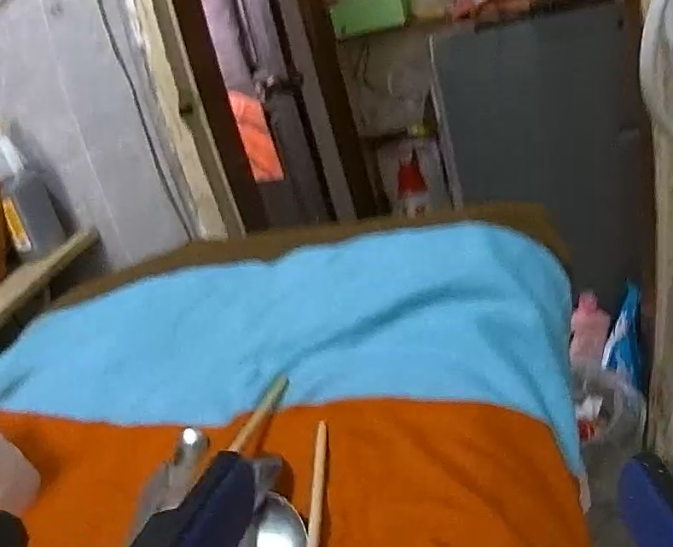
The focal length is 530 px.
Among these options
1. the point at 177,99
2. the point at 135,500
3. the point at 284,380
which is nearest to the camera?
the point at 135,500

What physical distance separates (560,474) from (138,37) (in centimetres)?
78.0

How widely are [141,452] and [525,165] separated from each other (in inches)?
37.25

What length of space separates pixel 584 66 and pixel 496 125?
221mm

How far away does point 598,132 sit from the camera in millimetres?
956

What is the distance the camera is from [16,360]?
42.3 centimetres

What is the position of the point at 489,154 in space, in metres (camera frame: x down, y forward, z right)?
(-0.248, 1.020, 0.304)

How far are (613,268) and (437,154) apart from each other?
2.571ft

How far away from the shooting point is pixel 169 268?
0.457 metres

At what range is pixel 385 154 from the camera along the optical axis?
6.548 ft

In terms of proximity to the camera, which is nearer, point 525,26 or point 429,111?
point 525,26

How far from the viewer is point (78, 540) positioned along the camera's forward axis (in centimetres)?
23.1

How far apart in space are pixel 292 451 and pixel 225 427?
5.1cm

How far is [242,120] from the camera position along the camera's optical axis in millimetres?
1443

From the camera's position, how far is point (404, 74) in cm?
183.9

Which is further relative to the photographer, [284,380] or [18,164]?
[18,164]

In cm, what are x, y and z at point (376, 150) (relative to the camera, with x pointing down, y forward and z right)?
(-47.6, 199.5, 14.6)

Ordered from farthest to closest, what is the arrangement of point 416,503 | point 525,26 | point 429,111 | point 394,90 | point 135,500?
point 394,90
point 429,111
point 525,26
point 135,500
point 416,503

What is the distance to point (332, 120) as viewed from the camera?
72.84 inches

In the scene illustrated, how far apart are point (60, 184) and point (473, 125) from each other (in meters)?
0.797

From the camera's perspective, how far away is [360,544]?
0.627ft

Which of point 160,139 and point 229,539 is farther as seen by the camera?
point 160,139

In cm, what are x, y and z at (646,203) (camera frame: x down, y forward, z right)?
(-12.6, 75.2, 50.3)
